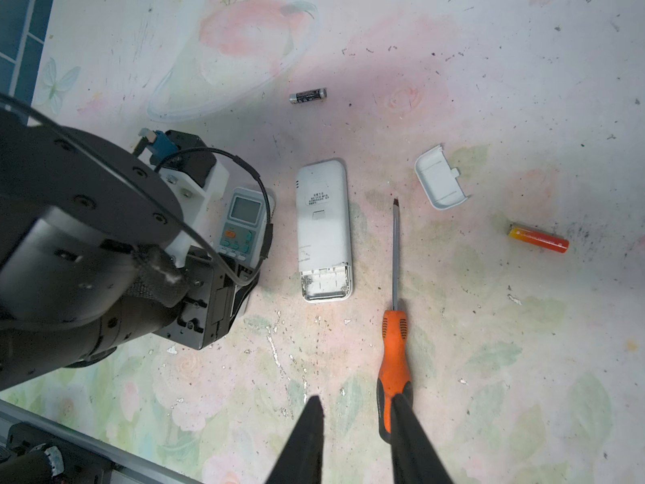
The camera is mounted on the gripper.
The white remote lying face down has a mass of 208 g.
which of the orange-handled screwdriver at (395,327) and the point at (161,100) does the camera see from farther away The point at (161,100)
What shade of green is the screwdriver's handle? The screwdriver's handle isn't green; it is orange and black.
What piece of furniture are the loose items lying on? table
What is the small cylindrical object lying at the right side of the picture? an orange battery
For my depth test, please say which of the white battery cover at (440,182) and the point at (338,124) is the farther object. The point at (338,124)
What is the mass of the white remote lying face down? The white remote has a mass of 208 g.
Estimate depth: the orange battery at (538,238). 0.204 m
